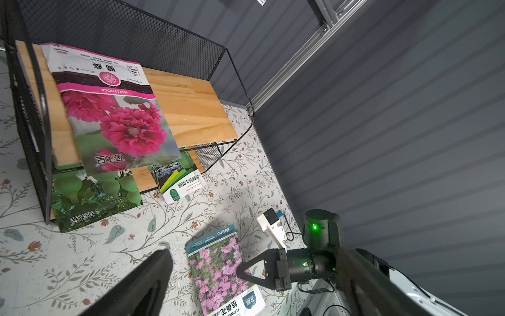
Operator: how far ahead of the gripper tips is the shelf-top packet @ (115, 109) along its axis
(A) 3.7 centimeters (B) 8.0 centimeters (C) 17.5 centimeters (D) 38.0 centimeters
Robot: C
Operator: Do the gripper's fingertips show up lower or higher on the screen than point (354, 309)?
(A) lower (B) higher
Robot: B
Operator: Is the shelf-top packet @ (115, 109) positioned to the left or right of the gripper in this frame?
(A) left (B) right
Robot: A
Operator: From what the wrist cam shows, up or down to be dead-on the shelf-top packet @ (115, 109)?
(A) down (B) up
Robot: B
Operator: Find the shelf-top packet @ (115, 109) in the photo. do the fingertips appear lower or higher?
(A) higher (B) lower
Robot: B
